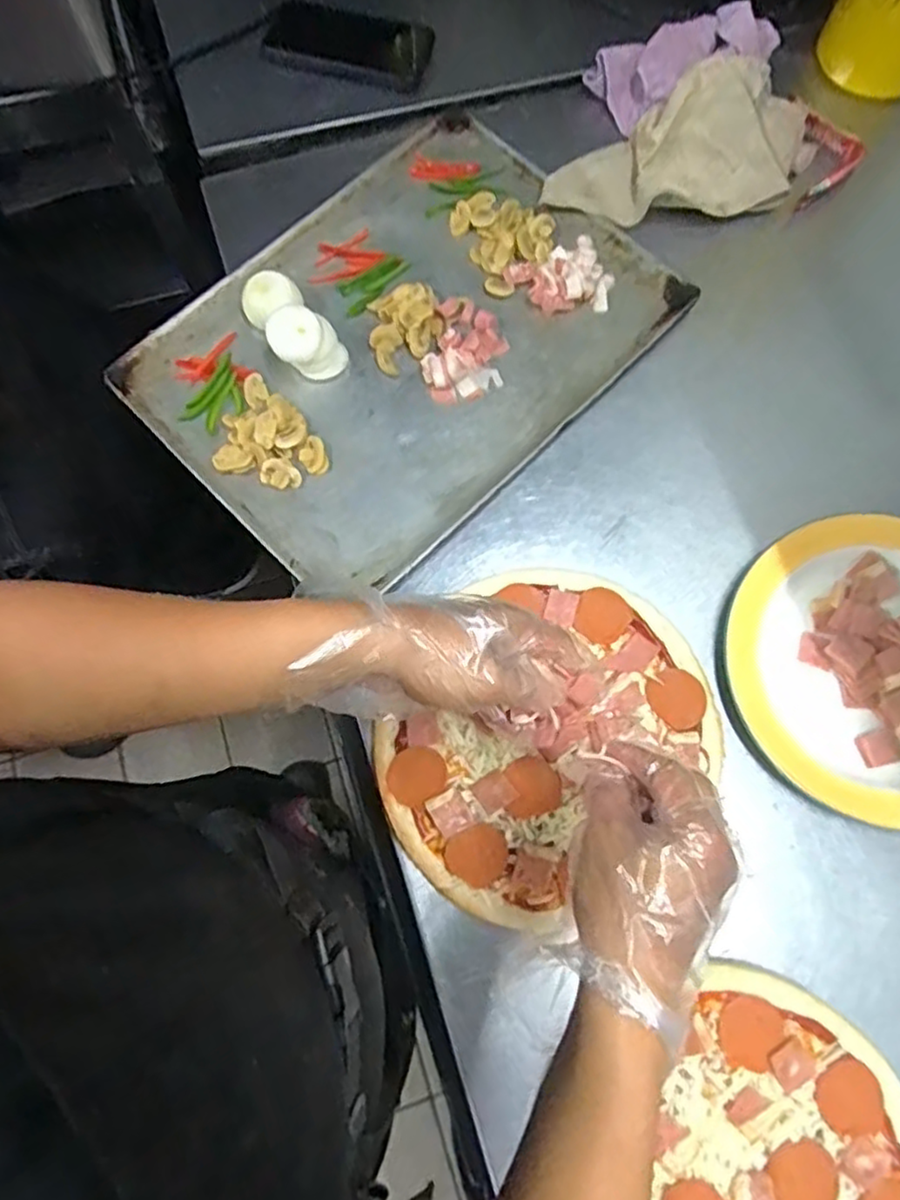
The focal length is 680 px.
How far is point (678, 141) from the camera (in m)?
0.640
